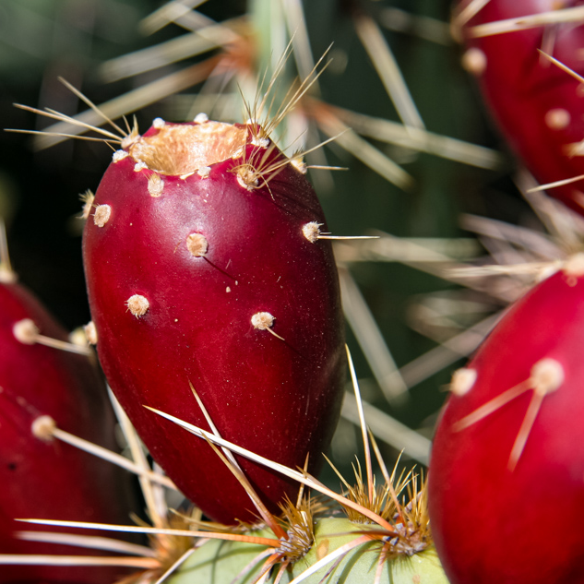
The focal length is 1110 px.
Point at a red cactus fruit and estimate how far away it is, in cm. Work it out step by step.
Location: (216, 305)
Edges: (180, 125), (255, 516)
Size in the image = sqrt((255 - 180)^2 + (516 - 125)^2) = 398 px
True size: about 6.3 cm
Distance from the camera = focal length * true size / size in the image = 1110 * 6.3 / 398 = 17.6 cm
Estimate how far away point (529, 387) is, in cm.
14.8
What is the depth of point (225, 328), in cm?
17.3
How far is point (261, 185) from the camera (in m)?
0.17
